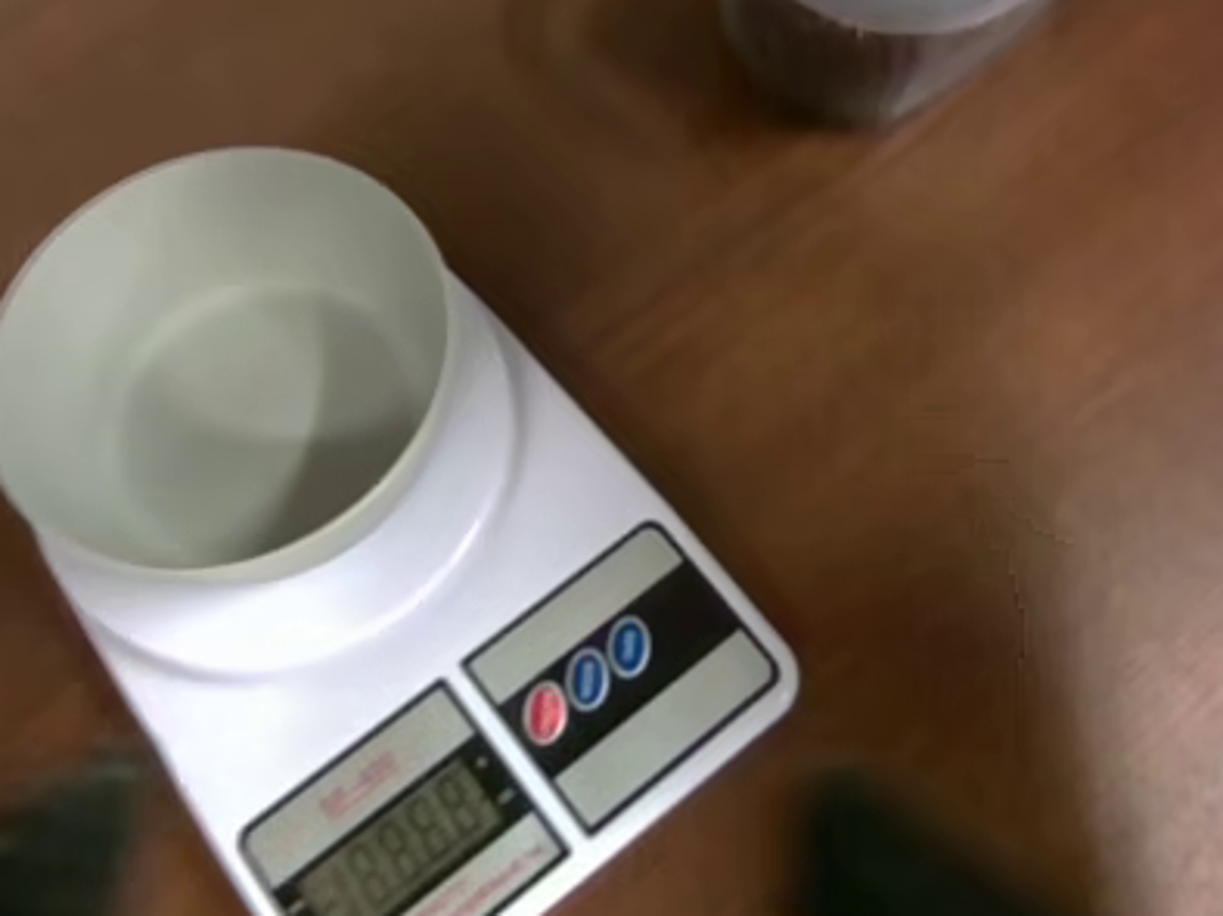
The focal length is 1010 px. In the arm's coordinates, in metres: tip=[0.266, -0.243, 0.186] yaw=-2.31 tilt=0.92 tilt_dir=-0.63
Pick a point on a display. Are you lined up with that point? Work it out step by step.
Display: at (439, 821)
Going straight down, the gripper lands at: (567, 889)
Gap right in the picture ≈ -0.032 m
Gap up in the picture ≈ 0.016 m
Picture right, in the arm's axes = (cos(yaw), sin(yaw)) = (cos(-2.31), sin(-2.31)) = (-0.674, -0.739)
Picture up, in the arm's axes = (-sin(yaw), cos(yaw)) = (0.739, -0.674)
Move = gap right * picture right + gap up * picture up = -0.032 * (-0.674, -0.739) + 0.016 * (0.739, -0.674) = (0.033, 0.013) m
Goal = tip + move = (0.266, -0.243) + (0.033, 0.013) = (0.299, -0.230) m
Distance to move = sqrt(0.033^2 + 0.013^2) = 0.035 m
Lined up (within 0.02 m)? 0.035 >= 0.02, so no
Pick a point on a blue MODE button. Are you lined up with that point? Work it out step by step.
Blue MODE button: at (634, 634)
Going straight down, the gripper lands at: (567, 889)
Gap right in the picture ≈ 0.021 m
Gap up in the picture ≈ 0.063 m
Picture right, in the arm's axes = (cos(yaw), sin(yaw)) = (cos(-2.31), sin(-2.31)) = (-0.674, -0.739)
Picture up, in the arm's axes = (-sin(yaw), cos(yaw)) = (0.739, -0.674)
Move = gap right * picture right + gap up * picture up = 0.021 * (-0.674, -0.739) + 0.063 * (0.739, -0.674) = (0.032, -0.058) m
Goal = tip + move = (0.266, -0.243) + (0.032, -0.058) = (0.298, -0.301) m
Distance to move = sqrt(0.032^2 + (-0.058)^2) = 0.066 m
Lined up (within 0.02 m)? 0.066 >= 0.02, so no
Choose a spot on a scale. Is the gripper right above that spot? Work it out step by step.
Scale: at (439, 706)
Going straight down, the gripper lands at: (567, 889)
Gap right in the picture ≈ -0.032 m
Gap up in the picture ≈ 0.045 m
Picture right, in the arm's axes = (cos(yaw), sin(yaw)) = (cos(-2.31), sin(-2.31)) = (-0.674, -0.739)
Picture up, in the arm's axes = (-sin(yaw), cos(yaw)) = (0.739, -0.674)
Move = gap right * picture right + gap up * picture up = -0.032 * (-0.674, -0.739) + 0.045 * (0.739, -0.674) = (0.055, -0.007) m
Goal = tip + move = (0.266, -0.243) + (0.055, -0.007) = (0.321, -0.250) m
Distance to move = sqrt(0.055^2 + (-0.007)^2) = 0.055 m
Lined up (within 0.02 m)? 0.055 >= 0.02, so no
